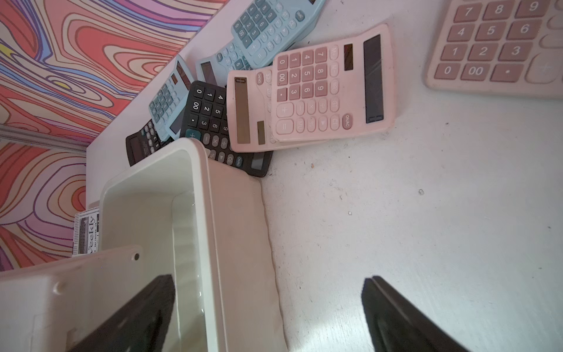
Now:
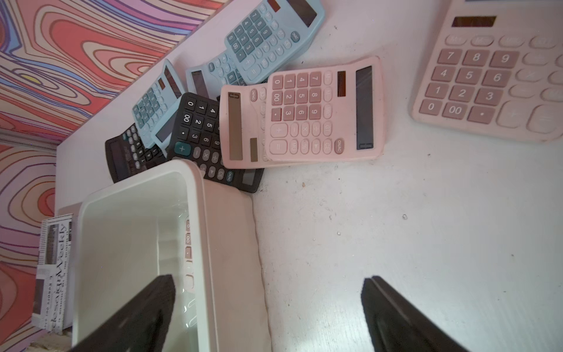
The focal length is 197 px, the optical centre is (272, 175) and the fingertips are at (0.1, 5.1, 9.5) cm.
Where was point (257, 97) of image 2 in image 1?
[263, 80]
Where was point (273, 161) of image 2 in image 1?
[280, 142]
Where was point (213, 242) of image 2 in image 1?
[219, 219]
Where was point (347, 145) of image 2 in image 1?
[356, 119]
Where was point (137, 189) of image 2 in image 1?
[148, 171]
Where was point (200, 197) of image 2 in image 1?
[204, 173]
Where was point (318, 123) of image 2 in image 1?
[325, 99]
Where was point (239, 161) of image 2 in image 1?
[247, 144]
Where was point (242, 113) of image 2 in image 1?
[249, 98]
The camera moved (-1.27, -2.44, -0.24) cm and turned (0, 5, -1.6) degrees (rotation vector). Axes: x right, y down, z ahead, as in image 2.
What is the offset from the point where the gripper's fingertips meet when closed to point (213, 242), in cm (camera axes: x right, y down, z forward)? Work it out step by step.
Same point in image 1: (219, 219)
Lens distortion: small, but non-square pixels can throw off triangulation
Depth by eye ≈ 20.0 cm
Right of the camera ≈ -5.9 cm
Down from the camera ≈ 6.3 cm
Offset = (right, down, depth) - fingertips = (-5.9, 6.3, 20.0) - (0.1, 5.1, 9.5) = (-6.0, 1.2, 10.5) cm
Would closing now pinch that exact spot? no
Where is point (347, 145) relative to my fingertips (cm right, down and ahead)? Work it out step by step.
Same point in image 1: (356, 119)
Lens distortion: small, but non-square pixels can throw off triangulation
Depth by eye ≈ 24.6 cm
Right of the camera ≈ 9.4 cm
Down from the camera ≈ -3.5 cm
Offset = (right, down, depth) - fingertips = (9.4, -3.5, 24.6) - (0.1, 5.1, 9.5) = (9.3, -8.6, 15.1) cm
Would closing now pinch that exact spot? no
